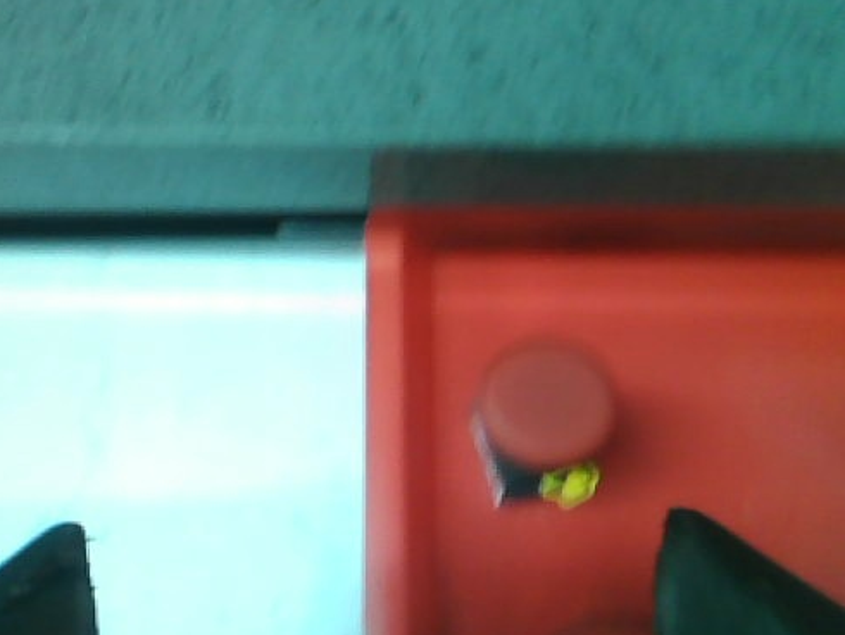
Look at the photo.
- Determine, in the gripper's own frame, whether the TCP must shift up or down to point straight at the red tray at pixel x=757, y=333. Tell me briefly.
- Shift down.
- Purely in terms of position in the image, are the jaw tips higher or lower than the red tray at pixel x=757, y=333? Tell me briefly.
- In the image, the jaw tips appear lower than the red tray at pixel x=757, y=333.
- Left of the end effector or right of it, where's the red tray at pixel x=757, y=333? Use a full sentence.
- Relative to my fingers, the red tray is on my right.
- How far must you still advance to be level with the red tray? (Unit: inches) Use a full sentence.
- Along the gripper's pointing direction, the red tray lies ahead of the fingertips by 7.7 in.
